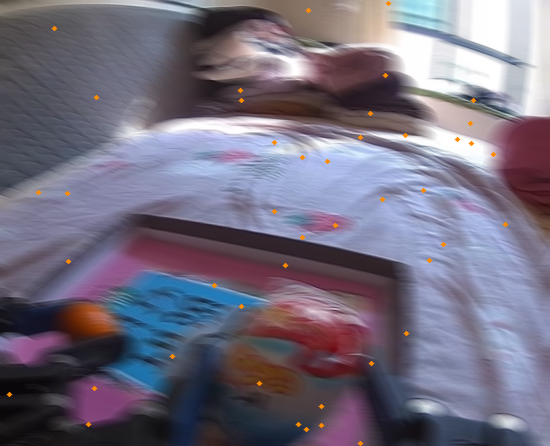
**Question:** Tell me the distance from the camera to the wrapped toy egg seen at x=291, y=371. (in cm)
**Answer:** Approx. 8.2 centimetres

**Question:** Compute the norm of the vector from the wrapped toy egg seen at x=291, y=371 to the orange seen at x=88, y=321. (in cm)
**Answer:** Approx. 11.6 centimetres

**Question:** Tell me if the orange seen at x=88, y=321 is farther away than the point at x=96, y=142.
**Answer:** No

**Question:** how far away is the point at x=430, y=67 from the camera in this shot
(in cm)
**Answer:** Approx. 252.1 centimetres

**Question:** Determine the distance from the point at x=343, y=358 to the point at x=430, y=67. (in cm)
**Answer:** Approx. 342.2 centimetres

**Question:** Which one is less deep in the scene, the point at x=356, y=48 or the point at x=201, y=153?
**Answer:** The point at x=201, y=153

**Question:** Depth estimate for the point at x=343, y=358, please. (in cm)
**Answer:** Approx. 8.7 centimetres

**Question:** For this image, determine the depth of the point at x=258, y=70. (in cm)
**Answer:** Approx. 110.5 centimetres

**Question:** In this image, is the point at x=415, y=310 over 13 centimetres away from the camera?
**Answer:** Yes

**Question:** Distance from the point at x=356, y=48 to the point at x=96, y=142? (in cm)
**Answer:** Approx. 98.4 centimetres

